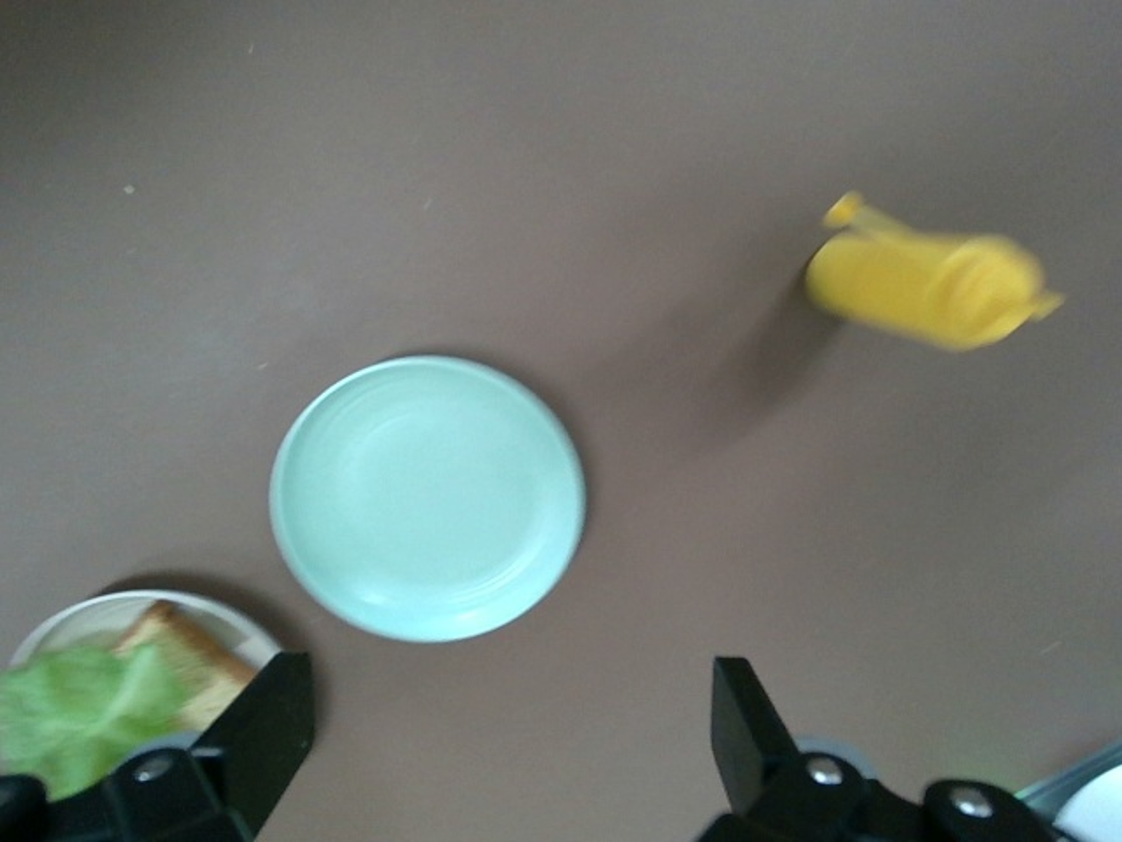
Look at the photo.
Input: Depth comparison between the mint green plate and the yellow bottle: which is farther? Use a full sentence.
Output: Of the pair the mint green plate and the yellow bottle, the one farther out is the mint green plate.
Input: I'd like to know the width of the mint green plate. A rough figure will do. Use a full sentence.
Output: The breadth of the mint green plate is about 20 cm.
